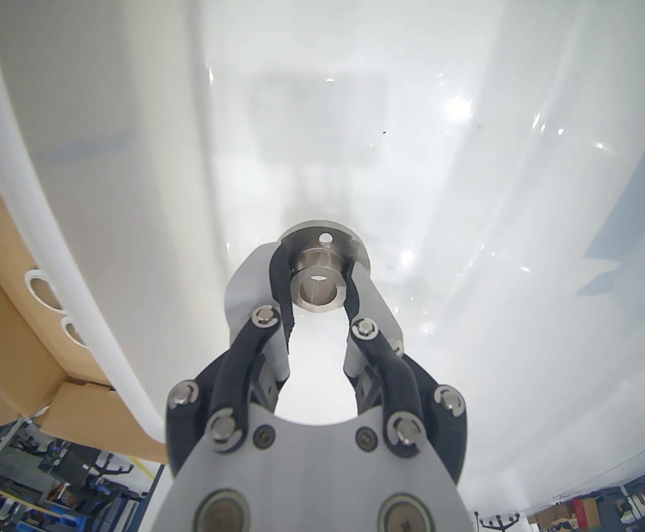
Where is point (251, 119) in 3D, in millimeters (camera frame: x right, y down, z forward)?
(-33, -79, 125)

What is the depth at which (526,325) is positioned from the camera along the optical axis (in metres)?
0.194

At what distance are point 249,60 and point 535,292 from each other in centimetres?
24.0

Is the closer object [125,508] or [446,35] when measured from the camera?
[446,35]

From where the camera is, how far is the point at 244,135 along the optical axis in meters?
0.129

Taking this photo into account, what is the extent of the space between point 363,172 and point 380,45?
57mm

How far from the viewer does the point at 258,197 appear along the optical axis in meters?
0.148

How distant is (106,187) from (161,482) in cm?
85.5

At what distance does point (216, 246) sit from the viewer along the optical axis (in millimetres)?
169

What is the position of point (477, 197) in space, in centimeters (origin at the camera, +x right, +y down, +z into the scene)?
(9.7, -4.3, 13.9)

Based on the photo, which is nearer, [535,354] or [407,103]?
[407,103]

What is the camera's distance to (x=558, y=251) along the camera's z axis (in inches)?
6.05

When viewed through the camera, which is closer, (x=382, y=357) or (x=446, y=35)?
(x=382, y=357)

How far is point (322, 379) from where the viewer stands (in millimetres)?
250

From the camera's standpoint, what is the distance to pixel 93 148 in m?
0.107

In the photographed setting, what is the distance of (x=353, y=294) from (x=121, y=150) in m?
0.146

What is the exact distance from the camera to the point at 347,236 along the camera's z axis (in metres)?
0.128

